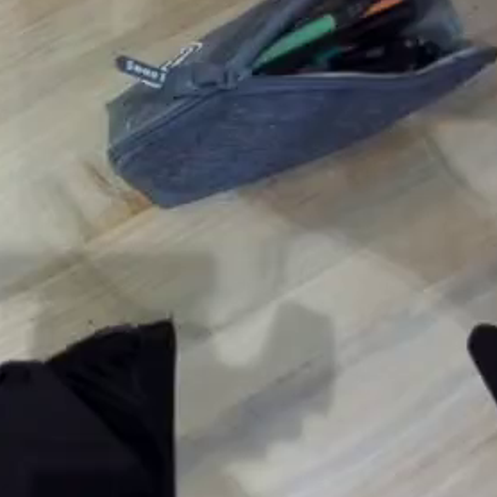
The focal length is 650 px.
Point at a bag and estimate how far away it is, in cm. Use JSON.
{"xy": [219, 124], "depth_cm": 35.3}
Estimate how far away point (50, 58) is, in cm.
40.9
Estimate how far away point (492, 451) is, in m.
0.45
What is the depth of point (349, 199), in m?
0.44
